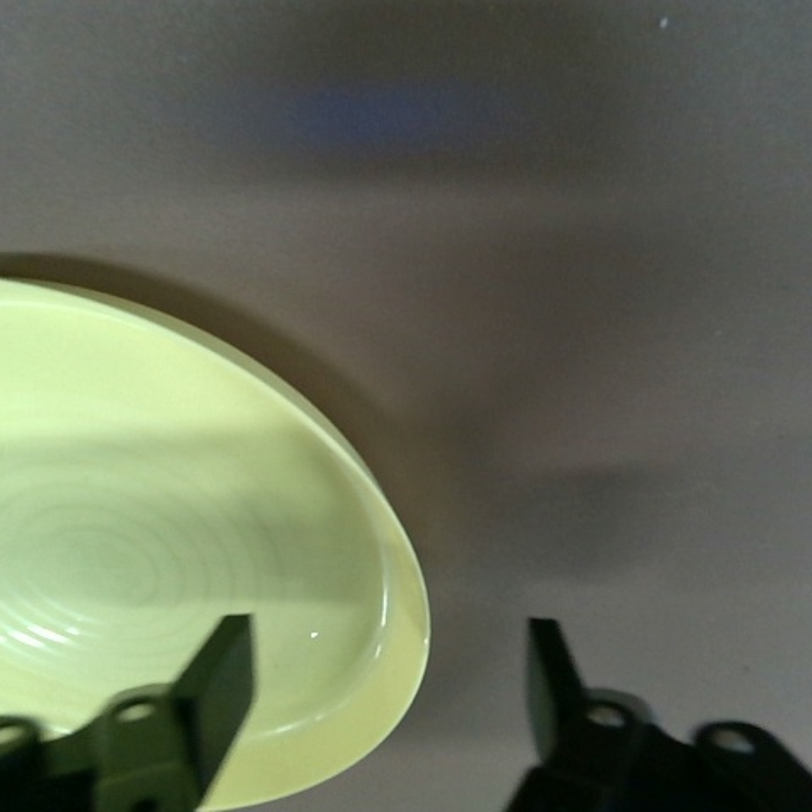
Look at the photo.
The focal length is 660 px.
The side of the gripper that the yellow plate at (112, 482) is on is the left.
